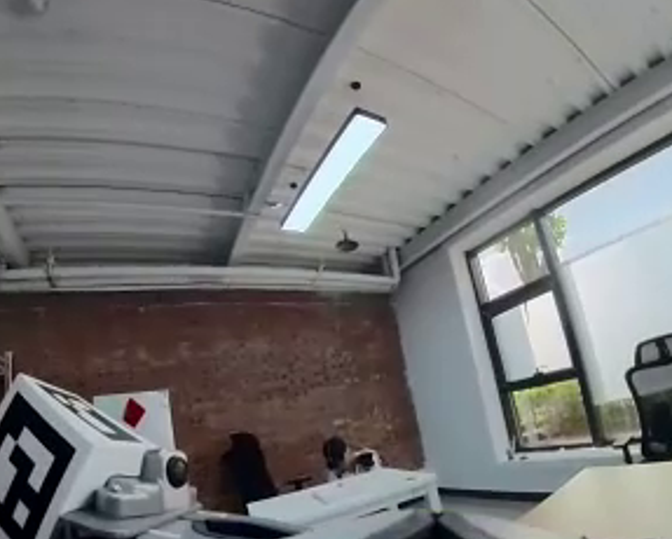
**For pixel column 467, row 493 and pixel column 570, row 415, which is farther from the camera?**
That would be pixel column 467, row 493.

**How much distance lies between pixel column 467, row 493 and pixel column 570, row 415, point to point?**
Around 1.38m, point to point.

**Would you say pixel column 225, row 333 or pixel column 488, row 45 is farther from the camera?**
Looks like pixel column 225, row 333.

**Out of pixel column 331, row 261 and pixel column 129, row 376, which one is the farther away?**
Pixel column 331, row 261, it's more distant.

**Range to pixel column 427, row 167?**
Looks like 2.80m.

